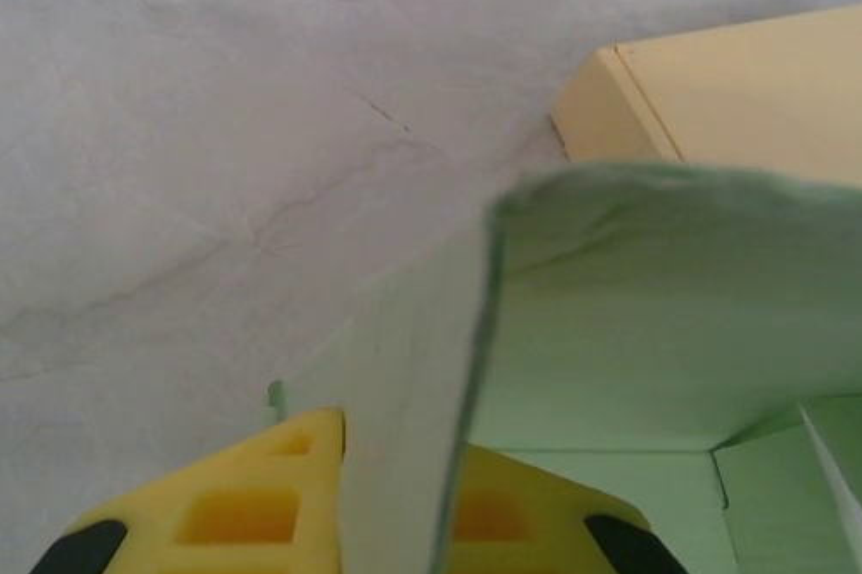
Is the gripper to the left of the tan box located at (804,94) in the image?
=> yes
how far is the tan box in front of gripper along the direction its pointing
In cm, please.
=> 15.5 centimeters
